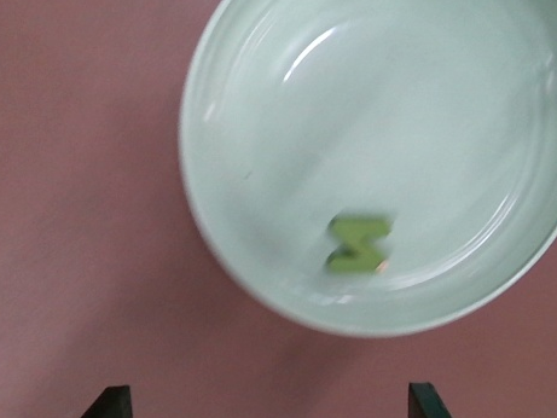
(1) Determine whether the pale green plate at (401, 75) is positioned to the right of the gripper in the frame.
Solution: yes
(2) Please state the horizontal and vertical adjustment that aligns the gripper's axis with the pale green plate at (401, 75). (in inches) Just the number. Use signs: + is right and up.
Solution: 2.4, 4.9
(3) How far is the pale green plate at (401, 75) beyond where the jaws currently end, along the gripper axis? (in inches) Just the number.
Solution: 3.1
